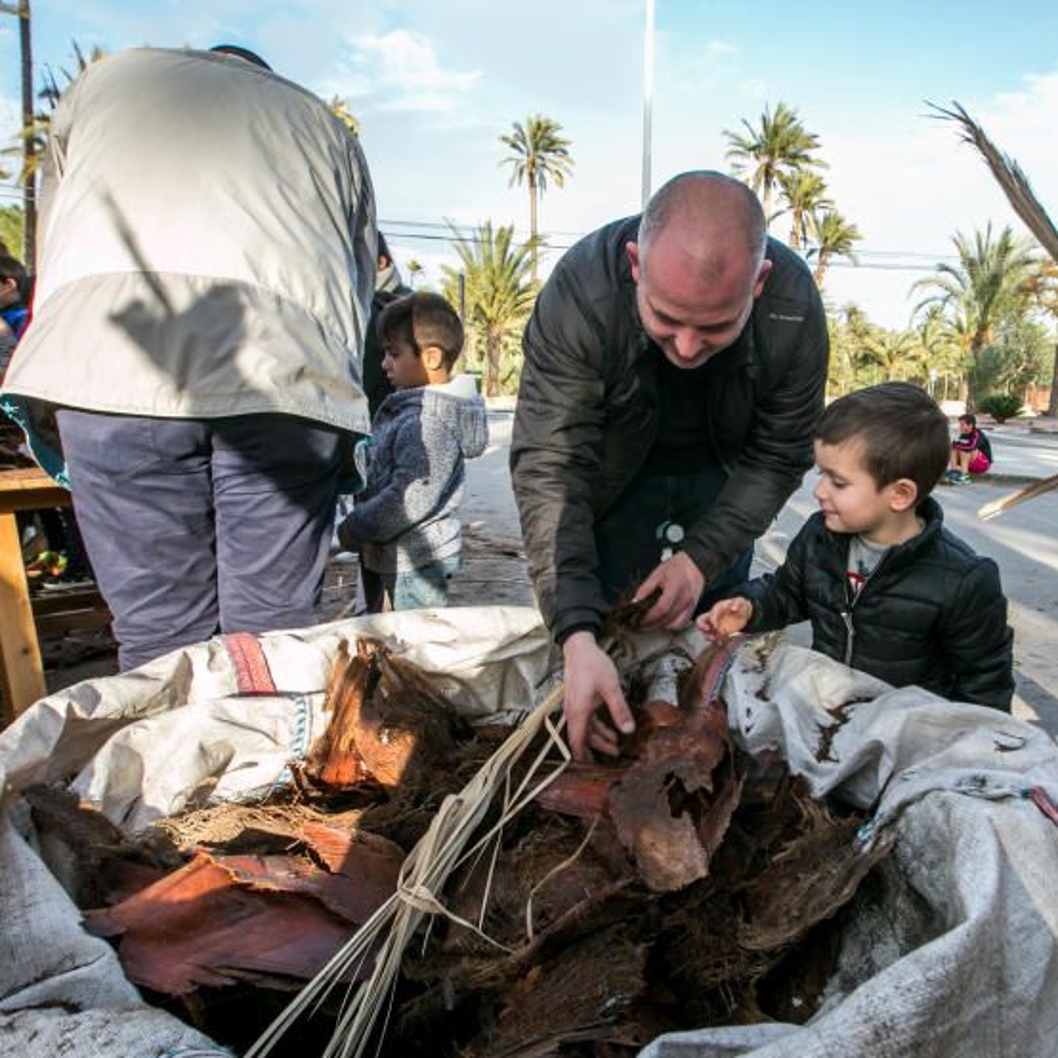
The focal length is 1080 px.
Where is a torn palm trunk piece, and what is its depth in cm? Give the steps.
Position in the image: (253, 909)
Edge pixels: (119, 952), (402, 860)
Apparent span = √((402 − 119)² + (952 − 860)²) = 298 px
Actual span ≈ 32.0 cm
Depth = focal length × actual span / apparent span = 1080 × 32.0 / 298 = 116.0 cm
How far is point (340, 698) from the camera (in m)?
1.434
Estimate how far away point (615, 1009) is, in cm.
104.6
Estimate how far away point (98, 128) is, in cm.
151.6
